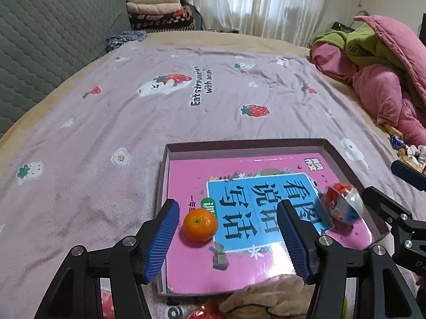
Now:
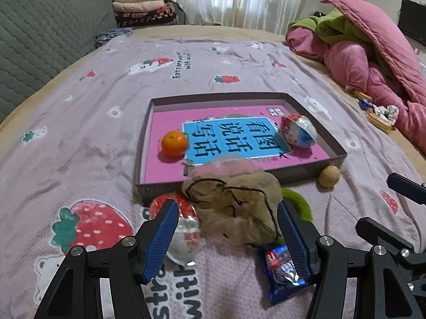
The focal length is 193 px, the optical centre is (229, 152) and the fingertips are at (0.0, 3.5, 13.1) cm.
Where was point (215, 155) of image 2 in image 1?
[250, 237]
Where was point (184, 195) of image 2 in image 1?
[222, 312]
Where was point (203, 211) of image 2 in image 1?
out of view
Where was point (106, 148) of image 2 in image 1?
[112, 212]
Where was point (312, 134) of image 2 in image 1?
[359, 211]
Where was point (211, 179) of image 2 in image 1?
[255, 304]
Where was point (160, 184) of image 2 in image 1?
[191, 295]
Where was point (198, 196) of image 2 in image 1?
[238, 315]
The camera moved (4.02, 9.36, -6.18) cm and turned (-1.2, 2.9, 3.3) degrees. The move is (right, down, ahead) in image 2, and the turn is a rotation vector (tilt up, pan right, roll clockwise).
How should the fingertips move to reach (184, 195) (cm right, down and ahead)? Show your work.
Same point in image 1: (222, 312)
Lens distortion: too large to triangulate
Depth ≈ 19.5 cm
Right of the camera ≈ -4.7 cm
Down from the camera ≈ 4.5 cm
Offset = (right, down, depth) − fingertips = (-4.7, 4.5, 19.5) − (0.0, 3.5, 13.1) = (-4.7, 1.0, 6.4) cm
Between the fingers? no
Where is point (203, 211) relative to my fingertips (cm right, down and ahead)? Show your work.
Same point in image 1: out of view, so can't triangulate
Depth ≈ 18.8 cm
Right of the camera ≈ -2.7 cm
Down from the camera ≈ 5.9 cm
Offset = (right, down, depth) − fingertips = (-2.7, 5.9, 18.8) − (0.0, 3.5, 13.1) = (-2.7, 2.4, 5.7) cm
Between the fingers? no
